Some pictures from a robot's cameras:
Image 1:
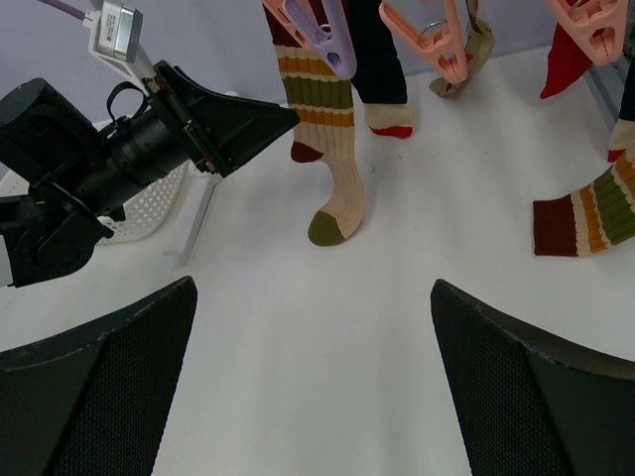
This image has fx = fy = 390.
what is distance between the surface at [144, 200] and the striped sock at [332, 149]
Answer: 310 millimetres
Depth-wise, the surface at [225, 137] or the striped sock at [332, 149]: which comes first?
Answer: the surface at [225, 137]
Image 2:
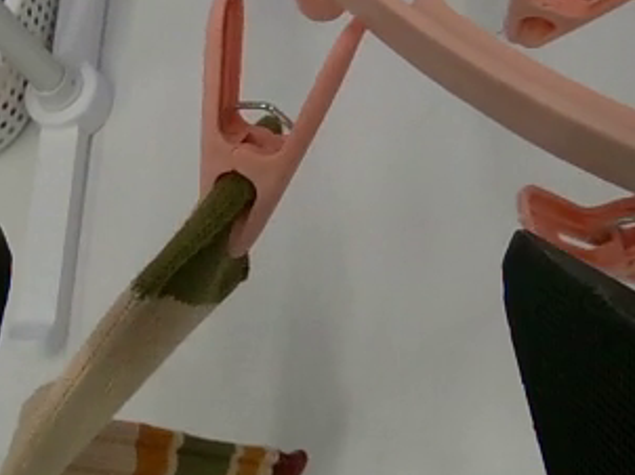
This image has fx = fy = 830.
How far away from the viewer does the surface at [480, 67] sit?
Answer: 113 millimetres
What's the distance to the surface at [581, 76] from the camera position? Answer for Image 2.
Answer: 496 millimetres
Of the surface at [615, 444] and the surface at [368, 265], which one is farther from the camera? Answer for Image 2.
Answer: the surface at [368, 265]
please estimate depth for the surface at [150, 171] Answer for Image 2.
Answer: 555 millimetres
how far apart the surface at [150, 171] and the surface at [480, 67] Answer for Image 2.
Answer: 462 millimetres
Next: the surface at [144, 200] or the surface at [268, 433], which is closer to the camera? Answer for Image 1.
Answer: the surface at [268, 433]
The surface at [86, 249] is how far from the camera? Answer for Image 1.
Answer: 349 millimetres
